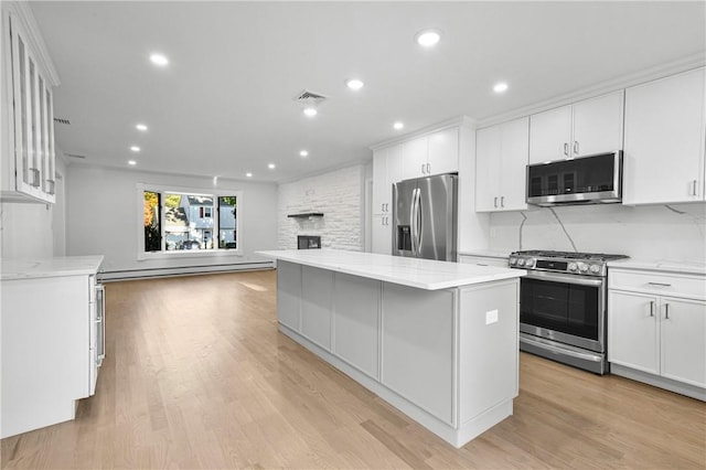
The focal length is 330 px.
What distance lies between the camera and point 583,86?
9.86 feet

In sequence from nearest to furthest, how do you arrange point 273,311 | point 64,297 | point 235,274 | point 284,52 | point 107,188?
1. point 64,297
2. point 284,52
3. point 273,311
4. point 107,188
5. point 235,274

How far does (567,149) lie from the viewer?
10.7 feet

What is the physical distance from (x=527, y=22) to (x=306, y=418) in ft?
9.24

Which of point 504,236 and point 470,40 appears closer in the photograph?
point 470,40

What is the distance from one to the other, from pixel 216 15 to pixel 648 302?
11.7 ft

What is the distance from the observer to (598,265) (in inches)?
108

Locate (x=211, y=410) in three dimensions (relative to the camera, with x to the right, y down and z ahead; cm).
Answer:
(-92, 114, 217)

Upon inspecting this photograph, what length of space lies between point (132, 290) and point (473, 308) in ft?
21.2

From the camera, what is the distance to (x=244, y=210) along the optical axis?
8969 mm

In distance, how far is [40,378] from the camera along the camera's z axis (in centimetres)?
200

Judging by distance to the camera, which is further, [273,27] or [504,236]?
[504,236]

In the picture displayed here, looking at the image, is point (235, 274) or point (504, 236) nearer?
point (504, 236)

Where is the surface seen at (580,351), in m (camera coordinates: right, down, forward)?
(1.93, 0.99, 2.84)

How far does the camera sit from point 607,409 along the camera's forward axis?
2.20 meters

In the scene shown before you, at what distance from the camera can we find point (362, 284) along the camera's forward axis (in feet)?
8.18

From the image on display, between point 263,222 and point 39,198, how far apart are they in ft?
23.0

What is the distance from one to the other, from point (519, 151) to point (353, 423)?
3179 mm

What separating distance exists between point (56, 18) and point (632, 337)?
454cm

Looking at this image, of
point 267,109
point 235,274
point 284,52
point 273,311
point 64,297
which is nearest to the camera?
point 64,297

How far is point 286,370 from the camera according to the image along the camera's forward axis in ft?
9.13

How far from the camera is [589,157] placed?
305 cm

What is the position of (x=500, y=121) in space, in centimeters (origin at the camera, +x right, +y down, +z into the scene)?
(167, -128, 380)
